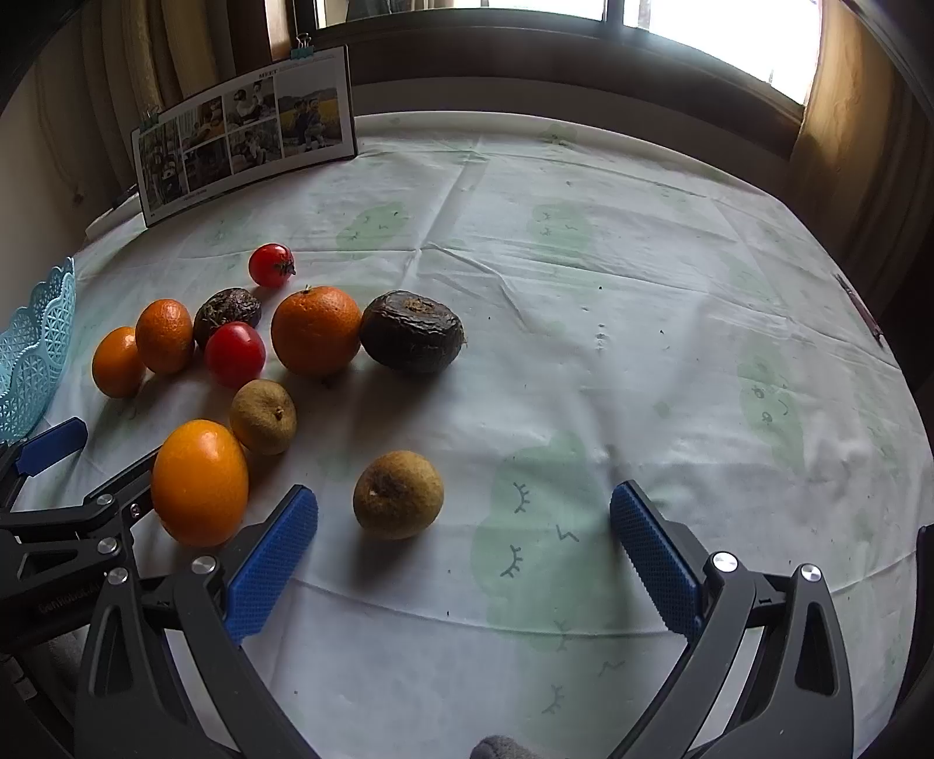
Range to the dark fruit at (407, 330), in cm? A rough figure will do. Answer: 12 cm
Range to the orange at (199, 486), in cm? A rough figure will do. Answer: 9 cm
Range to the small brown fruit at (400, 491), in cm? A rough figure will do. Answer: 9 cm
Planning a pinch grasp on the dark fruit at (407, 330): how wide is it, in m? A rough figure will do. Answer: 0.04 m
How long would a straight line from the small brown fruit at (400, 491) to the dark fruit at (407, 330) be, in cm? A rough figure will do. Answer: 6 cm
